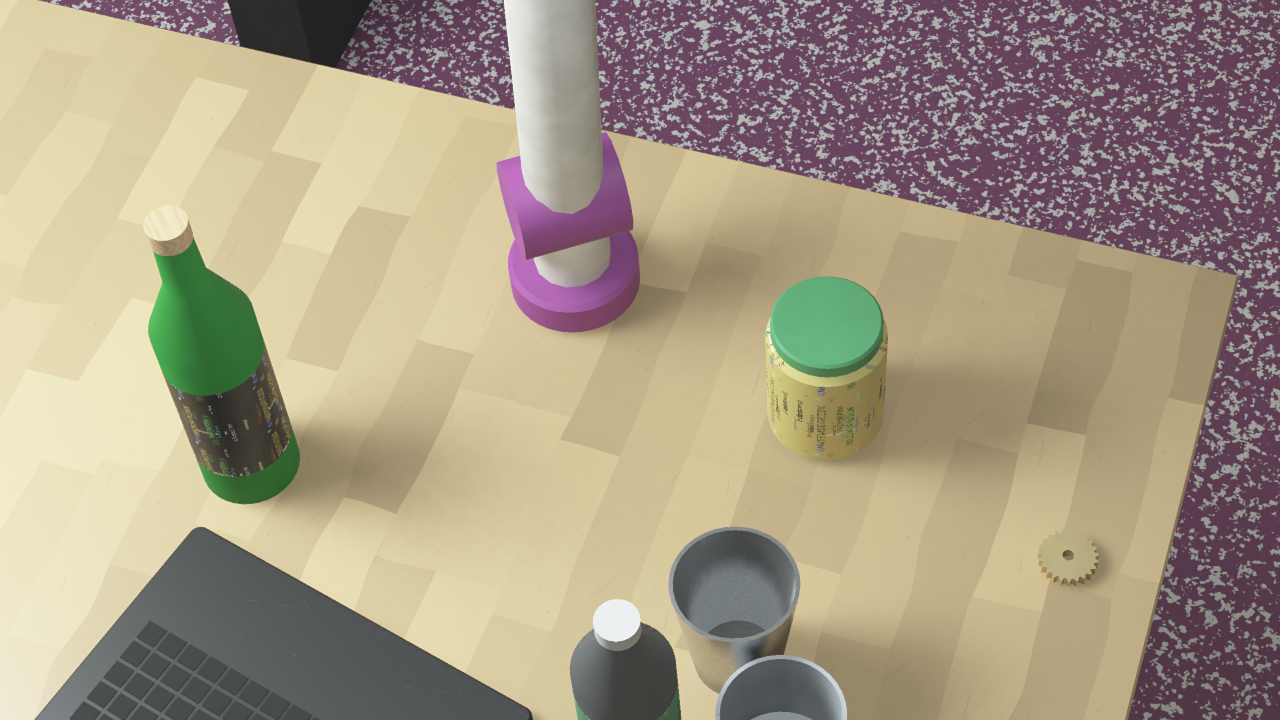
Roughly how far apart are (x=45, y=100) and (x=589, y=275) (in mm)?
537

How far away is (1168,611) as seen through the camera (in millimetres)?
2470

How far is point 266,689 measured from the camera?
67.50 inches

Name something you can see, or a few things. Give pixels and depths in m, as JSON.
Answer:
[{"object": "jar", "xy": [826, 368], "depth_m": 1.711}]

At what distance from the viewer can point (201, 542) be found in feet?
5.87

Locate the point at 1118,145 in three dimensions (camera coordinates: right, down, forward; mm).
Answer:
(566, -254, 2823)

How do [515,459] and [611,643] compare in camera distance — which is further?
[515,459]

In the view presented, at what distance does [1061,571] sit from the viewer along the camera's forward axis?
1.74 metres

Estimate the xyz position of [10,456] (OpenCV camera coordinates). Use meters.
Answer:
(-0.490, 0.075, 1.857)

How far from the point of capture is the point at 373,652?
1728 mm

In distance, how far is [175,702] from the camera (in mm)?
1713

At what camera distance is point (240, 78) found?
2066 mm

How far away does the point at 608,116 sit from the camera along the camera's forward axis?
9.490ft

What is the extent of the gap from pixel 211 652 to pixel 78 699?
0.10m

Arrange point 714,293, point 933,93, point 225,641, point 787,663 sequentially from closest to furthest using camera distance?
point 787,663 → point 225,641 → point 714,293 → point 933,93

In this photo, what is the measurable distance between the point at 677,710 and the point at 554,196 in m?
0.41

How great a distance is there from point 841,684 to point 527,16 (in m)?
0.53

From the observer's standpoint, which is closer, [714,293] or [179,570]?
[179,570]
